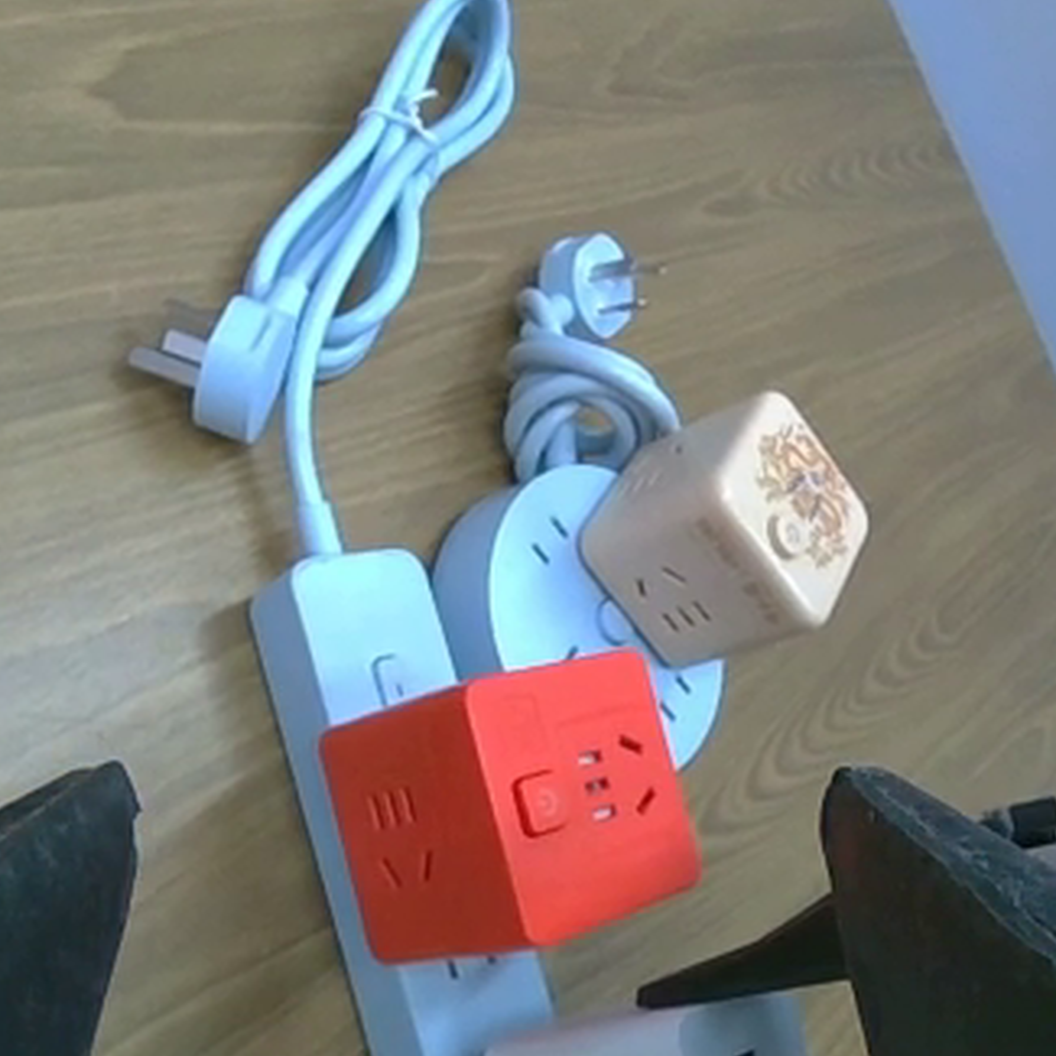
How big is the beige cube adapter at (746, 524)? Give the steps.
True size ≈ 7.6 cm
Edge pixels: (624, 611), (833, 463)
Apparent size = √((833 - 624)² + (611 - 463)²) = 256 px
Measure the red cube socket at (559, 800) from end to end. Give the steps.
True size ≈ 8.0 cm
Edge pixels: (349, 854), (673, 771)
Apparent size = √((673 - 349)² + (854 - 771)²) = 334 px
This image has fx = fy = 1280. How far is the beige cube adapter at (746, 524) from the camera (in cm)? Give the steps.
Distance from the camera = focal length · true size / apparent size = 1280 · 7.6 / 256 = 38.0 cm
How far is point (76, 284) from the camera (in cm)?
33.4
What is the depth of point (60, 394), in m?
0.32
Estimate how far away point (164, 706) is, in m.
0.32
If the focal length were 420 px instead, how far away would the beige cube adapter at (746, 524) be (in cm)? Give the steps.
Distance from the camera = focal length · true size / apparent size = 420 · 7.6 / 256 = 12.5 cm
